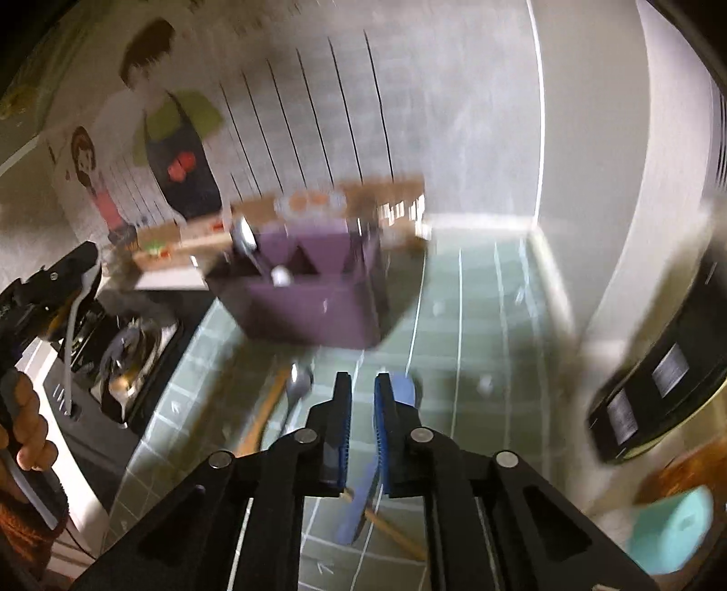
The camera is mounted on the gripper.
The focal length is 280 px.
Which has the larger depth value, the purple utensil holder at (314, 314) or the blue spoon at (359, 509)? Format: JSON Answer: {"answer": "purple utensil holder"}
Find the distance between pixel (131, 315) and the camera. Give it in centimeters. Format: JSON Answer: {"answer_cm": 45.6}
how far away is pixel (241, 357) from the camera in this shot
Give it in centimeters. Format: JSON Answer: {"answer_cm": 32.3}
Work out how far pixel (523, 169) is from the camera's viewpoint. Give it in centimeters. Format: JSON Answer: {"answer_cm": 26.4}
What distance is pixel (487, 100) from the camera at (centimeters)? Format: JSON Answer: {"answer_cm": 21.8}
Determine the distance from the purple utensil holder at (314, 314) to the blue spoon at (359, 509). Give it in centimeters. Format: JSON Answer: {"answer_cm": 18.1}
